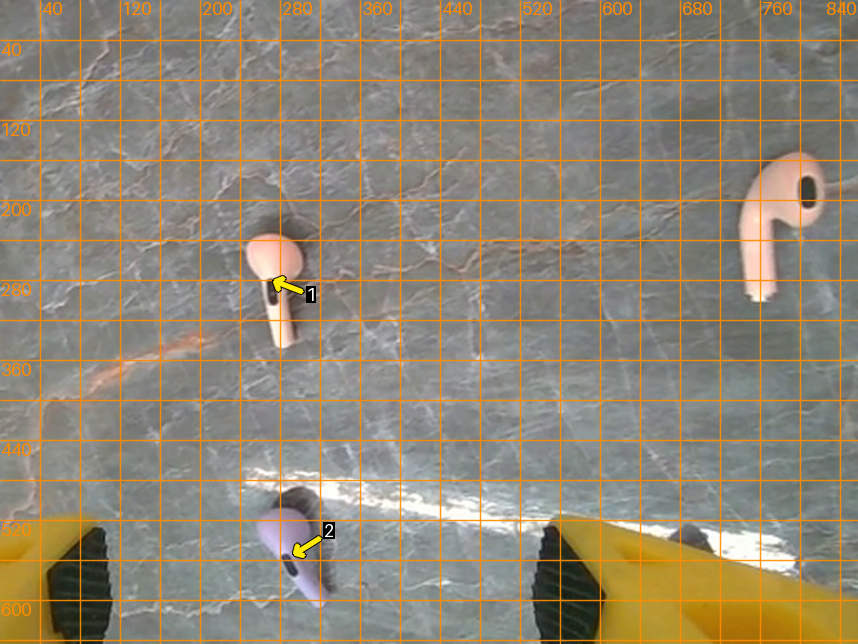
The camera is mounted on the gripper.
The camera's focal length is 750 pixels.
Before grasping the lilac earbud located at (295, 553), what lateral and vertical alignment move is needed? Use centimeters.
Left 0.7 cm / down 9.5 cm.
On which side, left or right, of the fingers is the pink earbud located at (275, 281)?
Left.
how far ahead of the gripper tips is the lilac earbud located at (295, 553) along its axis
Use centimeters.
8.9 cm.
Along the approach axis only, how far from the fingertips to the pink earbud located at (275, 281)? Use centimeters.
11.1 cm.
